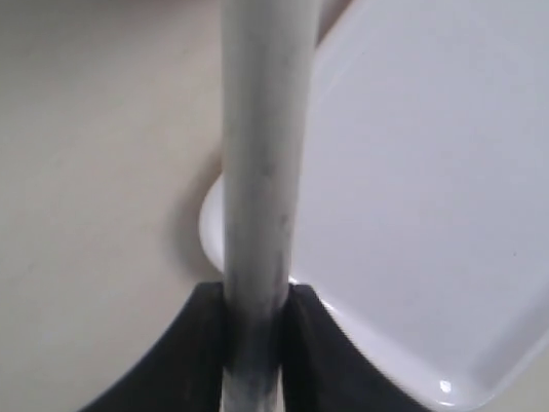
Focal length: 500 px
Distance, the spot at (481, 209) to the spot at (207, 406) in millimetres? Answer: 215 mm.
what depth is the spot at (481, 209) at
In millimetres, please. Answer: 262 mm.
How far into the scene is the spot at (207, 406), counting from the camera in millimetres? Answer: 83 mm.
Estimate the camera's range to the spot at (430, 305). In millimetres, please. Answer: 275 mm.
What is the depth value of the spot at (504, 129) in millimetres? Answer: 251 mm.
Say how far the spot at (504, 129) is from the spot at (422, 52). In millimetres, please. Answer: 57 mm.
